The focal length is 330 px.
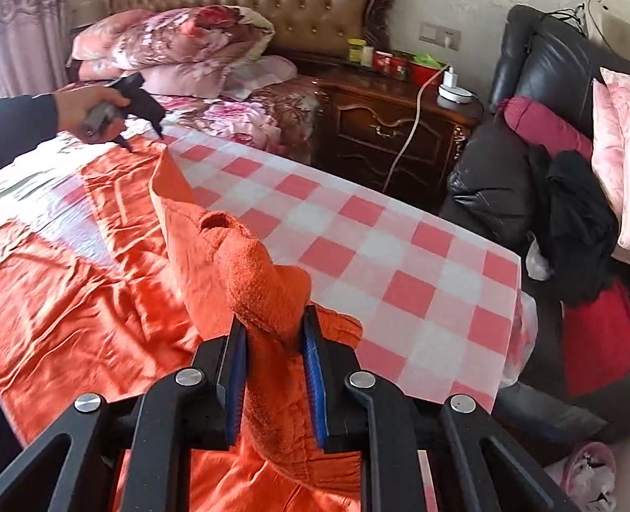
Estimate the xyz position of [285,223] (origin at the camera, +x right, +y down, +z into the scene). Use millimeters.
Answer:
(-40, -45, 453)

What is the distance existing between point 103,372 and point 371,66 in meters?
1.276

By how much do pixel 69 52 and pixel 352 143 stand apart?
8.123 feet

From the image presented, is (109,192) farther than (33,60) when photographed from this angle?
No

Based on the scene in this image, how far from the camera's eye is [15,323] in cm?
28.9

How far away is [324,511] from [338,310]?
21.2 centimetres

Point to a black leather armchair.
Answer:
(554, 93)

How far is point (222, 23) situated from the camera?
978 mm

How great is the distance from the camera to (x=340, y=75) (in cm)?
104.7

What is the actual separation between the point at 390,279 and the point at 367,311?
0.191 feet

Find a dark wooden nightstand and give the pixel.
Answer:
(395, 132)

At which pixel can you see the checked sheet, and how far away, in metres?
(378, 265), 0.408 metres

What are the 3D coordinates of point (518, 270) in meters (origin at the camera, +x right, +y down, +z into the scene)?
(0.299, 0.025, 0.415)

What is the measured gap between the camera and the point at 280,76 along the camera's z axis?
127.8cm

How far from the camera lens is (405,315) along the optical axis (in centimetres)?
35.9

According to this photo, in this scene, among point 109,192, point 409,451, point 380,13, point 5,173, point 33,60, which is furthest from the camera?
point 33,60

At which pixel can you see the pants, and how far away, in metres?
(73,287), 0.338 metres

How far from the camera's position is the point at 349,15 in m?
1.104

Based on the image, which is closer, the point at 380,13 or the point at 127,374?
the point at 127,374

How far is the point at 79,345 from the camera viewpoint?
11.21 inches

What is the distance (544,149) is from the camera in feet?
2.123
